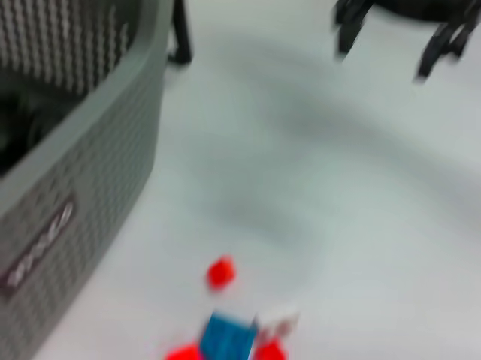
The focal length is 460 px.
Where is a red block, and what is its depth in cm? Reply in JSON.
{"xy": [220, 271], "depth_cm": 32.5}
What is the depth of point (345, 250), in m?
0.375
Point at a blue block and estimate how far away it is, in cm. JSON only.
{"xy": [228, 337], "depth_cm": 29.7}
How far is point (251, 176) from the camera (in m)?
0.412
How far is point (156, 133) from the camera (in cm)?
33.9
